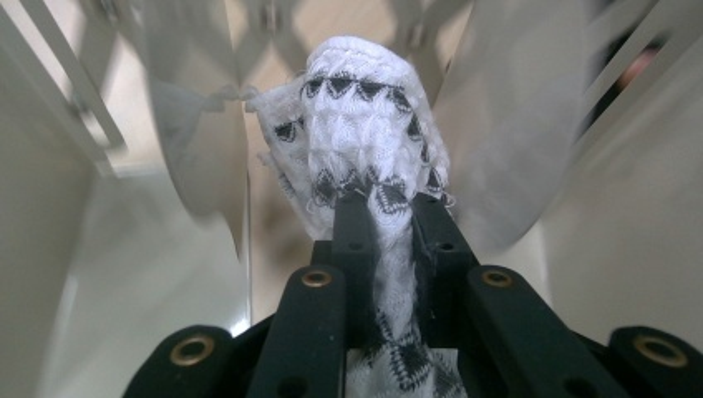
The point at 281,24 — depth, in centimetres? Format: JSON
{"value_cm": 15.2}
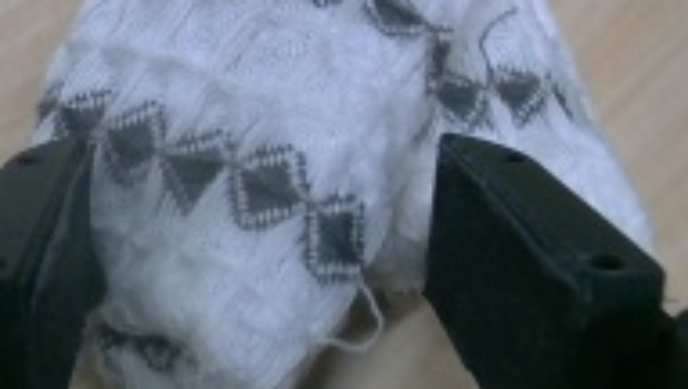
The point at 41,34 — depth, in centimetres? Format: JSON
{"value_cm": 13.3}
